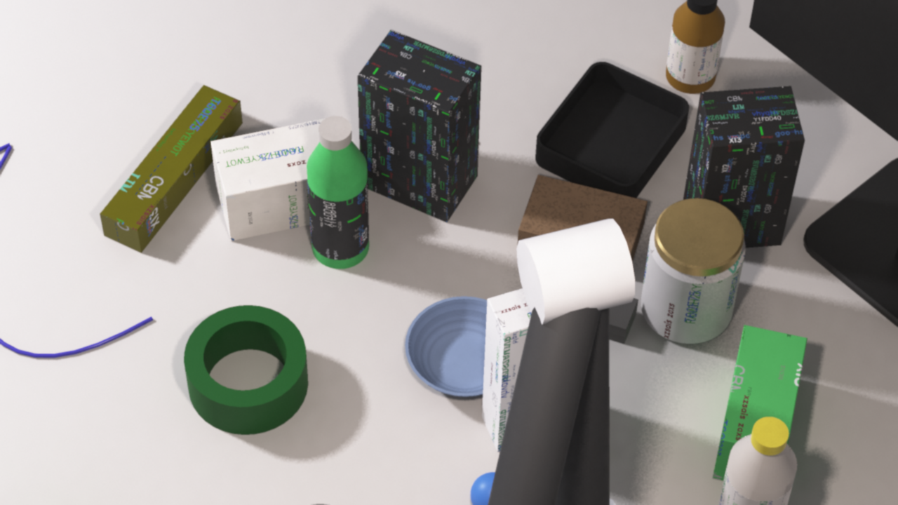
I'd like the distance from the camera to the bottle located at (760, 467). Measure in meters.
1.83 m.

Need depth of the point at (65, 107) from the camera. Measure in meters.
2.22 m.

What's the distance to the point at (829, 262) from the camera position (meters)?
2.11 m.

I want to know how far the point at (359, 35) is from the bottle located at (760, 467). Measure in meters.
0.71 m.

Tell me how far into the scene the point at (367, 41) sits, measured from the camera. Measure in meters.
2.28 m.

